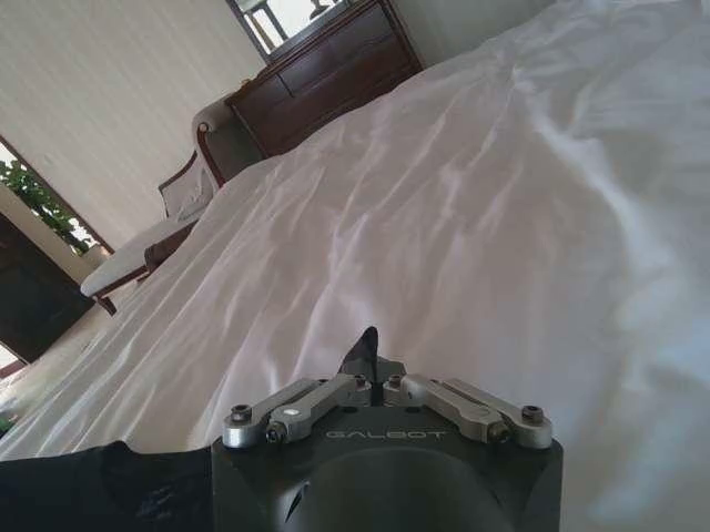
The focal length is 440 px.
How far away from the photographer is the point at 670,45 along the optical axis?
18.08 inches

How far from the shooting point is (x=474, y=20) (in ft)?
8.868

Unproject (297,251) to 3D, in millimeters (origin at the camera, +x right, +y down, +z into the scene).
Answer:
(-71, -26, 593)

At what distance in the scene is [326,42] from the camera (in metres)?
2.463

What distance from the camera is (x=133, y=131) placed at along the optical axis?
133.89 inches

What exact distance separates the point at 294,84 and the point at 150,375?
243.6 centimetres

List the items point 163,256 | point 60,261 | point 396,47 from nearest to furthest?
point 163,256
point 396,47
point 60,261

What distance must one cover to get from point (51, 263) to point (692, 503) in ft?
17.192

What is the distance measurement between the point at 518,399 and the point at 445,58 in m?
3.008

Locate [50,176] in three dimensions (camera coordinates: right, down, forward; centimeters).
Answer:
(-258.2, -80.8, 371.9)

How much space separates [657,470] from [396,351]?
165 millimetres

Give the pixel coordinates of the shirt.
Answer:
(99, 487)

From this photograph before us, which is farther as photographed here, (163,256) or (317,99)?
(317,99)

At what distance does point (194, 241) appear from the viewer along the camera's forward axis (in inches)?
39.82

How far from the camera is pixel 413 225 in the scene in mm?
462

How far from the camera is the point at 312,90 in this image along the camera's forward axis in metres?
2.617

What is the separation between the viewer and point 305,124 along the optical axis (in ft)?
8.964

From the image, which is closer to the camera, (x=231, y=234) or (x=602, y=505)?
(x=602, y=505)
